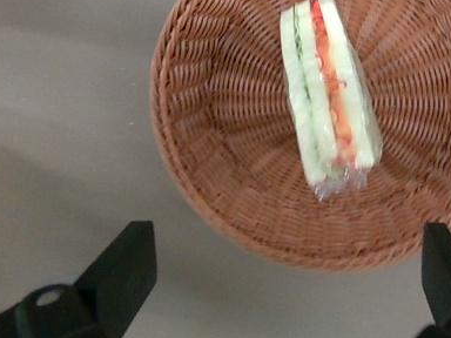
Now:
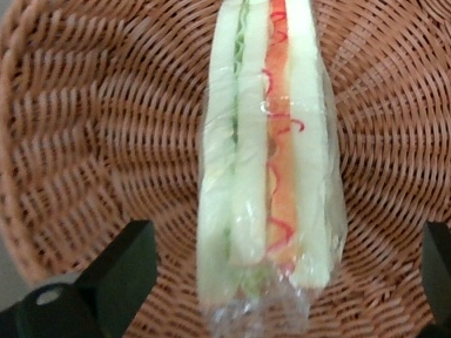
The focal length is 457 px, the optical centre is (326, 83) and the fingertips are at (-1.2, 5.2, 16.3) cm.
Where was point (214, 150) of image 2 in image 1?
[298, 106]
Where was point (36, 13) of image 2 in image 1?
[174, 45]
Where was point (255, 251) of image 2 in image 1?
[332, 153]
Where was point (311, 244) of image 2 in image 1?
[362, 145]
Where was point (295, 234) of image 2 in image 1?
[352, 141]
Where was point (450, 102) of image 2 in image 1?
[439, 54]
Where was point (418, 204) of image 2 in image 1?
[429, 124]
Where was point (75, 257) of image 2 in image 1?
[217, 191]
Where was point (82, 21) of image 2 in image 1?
[196, 43]
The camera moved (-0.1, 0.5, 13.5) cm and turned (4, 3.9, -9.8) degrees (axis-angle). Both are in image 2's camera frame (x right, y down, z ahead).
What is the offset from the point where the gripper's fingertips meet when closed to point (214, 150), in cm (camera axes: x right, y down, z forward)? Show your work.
In image 1: (298, 106)
Lens distortion: small
With the camera's turn undone = (298, 106) rotated by (-4, -3.9, 9.8) degrees = (260, 130)
Disparity in x = 260 - 214 = 46 px
Pixels from centre = 260 - 326 = -66 px
Depth = (focal length * move right - pixels from centre * move ahead) / disparity = (457 * (-0.1) - (-66) * 13.5) / 46 = (-45.7 - (-891)) / 46 = 845.3 / 46 = 18.4 cm
Right of the camera = (x - centre x) * depth / focal length = (214 - 326) * 18.4 / 457 = -4.5 cm
Down from the camera = (y - centre y) * depth / focal length = (150 - 83) * 18.4 / 457 = 2.7 cm
Offset = (right, down, depth) - fingertips = (-4.5, 2.7, 18.4) - (-1.2, 5.2, 16.3) = (-3.3, -2.5, 2.1) cm
Between the fingers? no
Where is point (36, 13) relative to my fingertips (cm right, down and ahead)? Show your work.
In image 1: (174, 45)
Lens distortion: small
With the camera's turn undone = (174, 45) rotated by (-4, -3.9, 9.8) degrees = (146, 48)
Disparity in x = 146 - 36 = 110 px
Pixels from centre = 146 - 326 = -180 px
Depth = (focal length * move right - pixels from centre * move ahead) / disparity = (457 * (-0.1) - (-180) * 13.5) / 110 = (-45.7 - (-2430)) / 110 = 2384.3 / 110 = 21.7 cm
Right of the camera = (x - centre x) * depth / focal length = (36 - 326) * 21.7 / 457 = -13.8 cm
Down from the camera = (y - centre y) * depth / focal length = (13 - 83) * 21.7 / 457 = -3.3 cm
Offset = (right, down, depth) - fingertips = (-13.8, -3.3, 21.7) - (-1.2, 5.2, 16.3) = (-12.6, -8.5, 5.4) cm
Between the fingers? no
